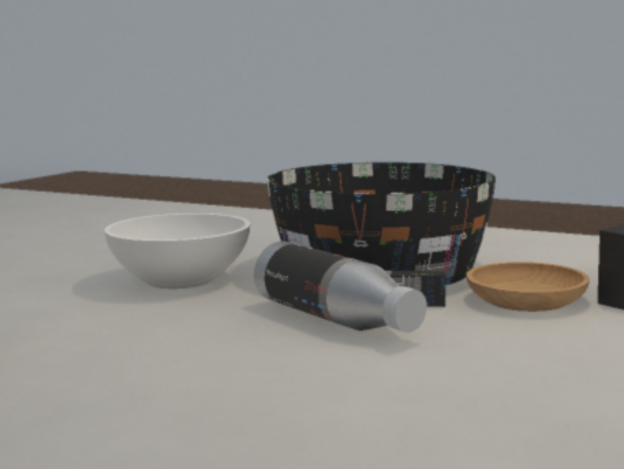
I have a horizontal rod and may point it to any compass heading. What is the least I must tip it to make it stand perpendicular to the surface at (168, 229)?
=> 19 deg
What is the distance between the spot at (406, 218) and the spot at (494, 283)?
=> 100 millimeters
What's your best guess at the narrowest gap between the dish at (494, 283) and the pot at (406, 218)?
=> 20 millimeters
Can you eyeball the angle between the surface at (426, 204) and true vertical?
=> 6 deg
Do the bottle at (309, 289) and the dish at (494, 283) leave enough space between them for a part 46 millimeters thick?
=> yep
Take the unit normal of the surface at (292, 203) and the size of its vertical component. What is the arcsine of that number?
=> 8 deg
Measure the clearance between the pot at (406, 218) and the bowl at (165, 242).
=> 22 millimeters
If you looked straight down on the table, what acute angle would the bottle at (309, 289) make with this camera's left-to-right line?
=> 53 deg
